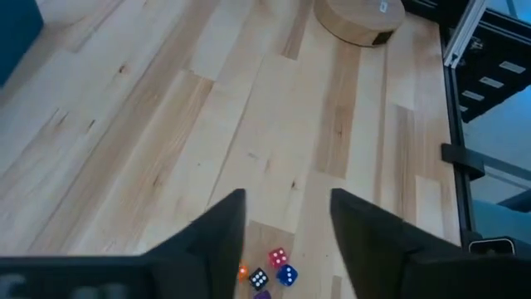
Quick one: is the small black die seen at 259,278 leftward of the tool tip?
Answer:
Yes
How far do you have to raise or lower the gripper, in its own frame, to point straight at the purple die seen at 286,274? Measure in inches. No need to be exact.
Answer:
In the gripper frame, the vertical correction needed to align with the purple die seen at 286,274 is 5 inches down.
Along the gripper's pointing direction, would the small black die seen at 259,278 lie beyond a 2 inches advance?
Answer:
Yes
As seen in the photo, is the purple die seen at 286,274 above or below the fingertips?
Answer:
The purple die seen at 286,274 appears below the fingertips in the photo.
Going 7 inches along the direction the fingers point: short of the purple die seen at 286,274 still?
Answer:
No
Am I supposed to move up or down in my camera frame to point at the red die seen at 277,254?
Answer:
For pointing at the red die seen at 277,254, the required shift in the wrist image is down.
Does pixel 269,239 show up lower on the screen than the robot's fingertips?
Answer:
Yes.
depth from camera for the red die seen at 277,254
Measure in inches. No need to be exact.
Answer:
Measured from the camera, the red die seen at 277,254 is 9 inches away.
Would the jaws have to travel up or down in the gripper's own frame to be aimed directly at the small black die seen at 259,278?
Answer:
In the gripper's frame, the vertical direction toward the small black die seen at 259,278 is down.
